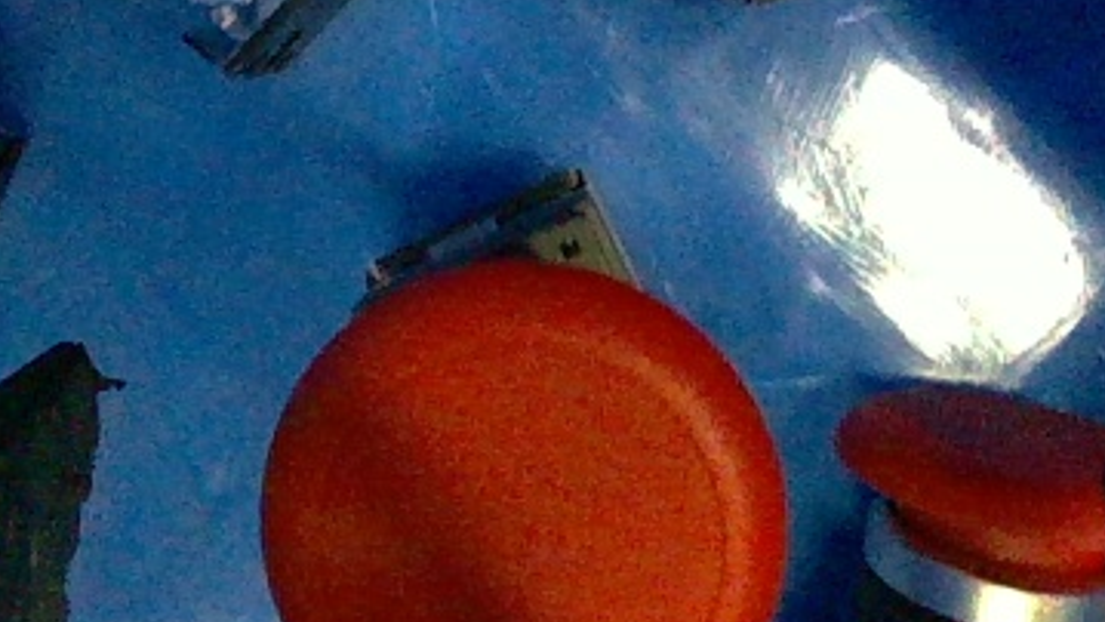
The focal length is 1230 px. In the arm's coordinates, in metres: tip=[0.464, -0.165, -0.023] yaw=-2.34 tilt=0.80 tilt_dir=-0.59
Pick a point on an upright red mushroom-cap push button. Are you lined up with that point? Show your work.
Upright red mushroom-cap push button: at (521, 512)
Where the gripper would land if it went straight down: (594, 396)
Offset right in the image: about -0.004 m
Offset up in the image: about -0.009 m
Image right, in the arm's axes = (cos(yaw), sin(yaw)) = (cos(-2.34), sin(-2.34)) = (-0.696, -0.718)
Image up, in the arm's axes = (-sin(yaw), cos(yaw)) = (0.718, -0.696)
Move = offset right * image right + offset up * image up = -0.004 * (-0.696, -0.718) + (-0.009) * (0.718, -0.696) = (-0.004, 0.009) m
Target = tip + move = (0.464, -0.165) + (-0.004, 0.009) = (0.460, -0.156) m
Length of the move = sqrt((-0.004)^2 + 0.009^2) = 0.010 m
Lined up (within 0.02 m)? 0.010 < 0.02, so yes
